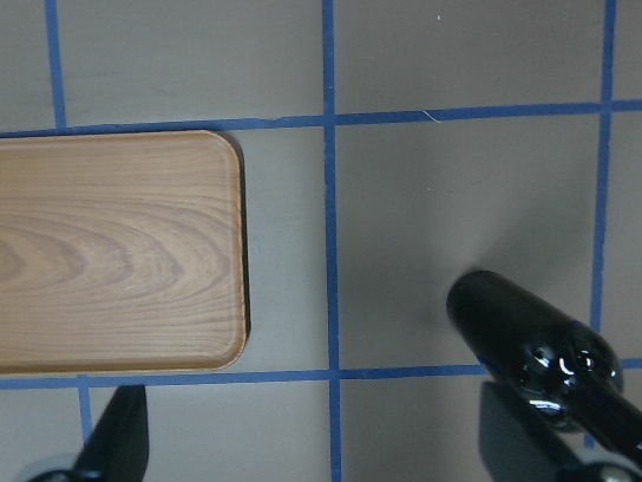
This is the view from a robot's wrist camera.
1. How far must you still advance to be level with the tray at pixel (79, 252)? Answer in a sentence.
Along where the gripper points, the separation between its tips and the tray is 351 mm.
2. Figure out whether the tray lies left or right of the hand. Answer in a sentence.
For alignment with the tray, the direction of travel is left.
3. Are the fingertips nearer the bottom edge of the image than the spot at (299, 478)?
No.
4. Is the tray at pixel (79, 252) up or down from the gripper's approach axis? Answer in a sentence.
For pointing at the tray at pixel (79, 252), the required vertical shift in the end effector's frame is down.
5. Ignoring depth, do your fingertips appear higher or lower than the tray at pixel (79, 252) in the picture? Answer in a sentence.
The fingertips are lower in the picture.
